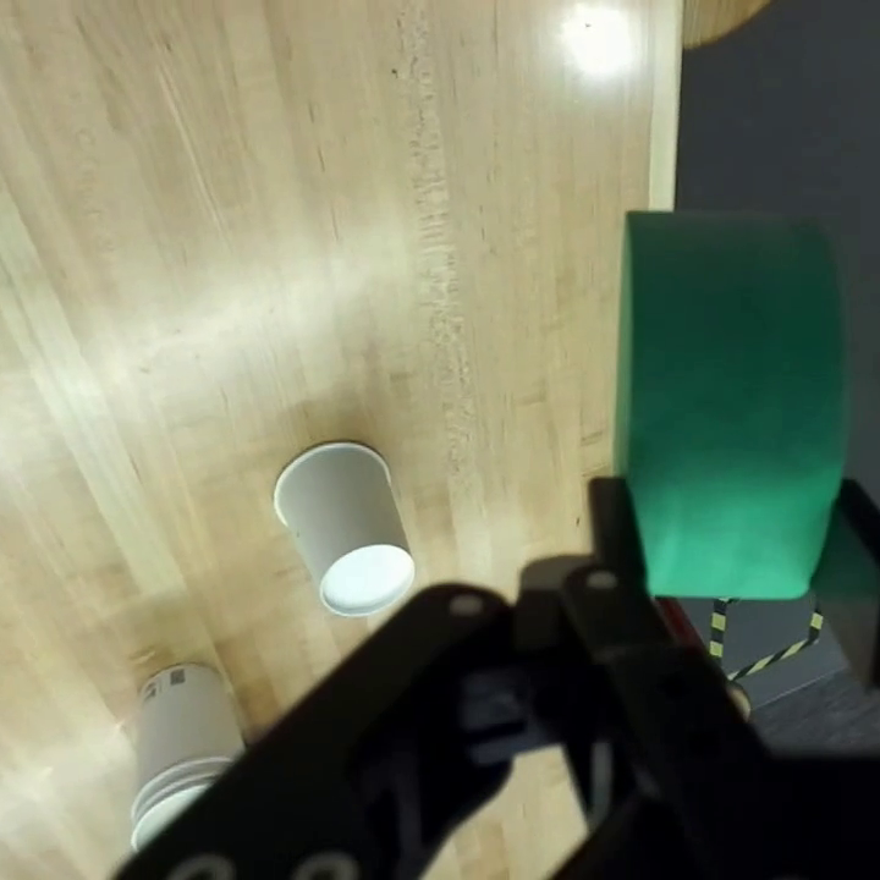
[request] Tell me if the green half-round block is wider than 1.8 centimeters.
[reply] Yes
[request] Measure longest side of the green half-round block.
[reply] 7.3 centimeters
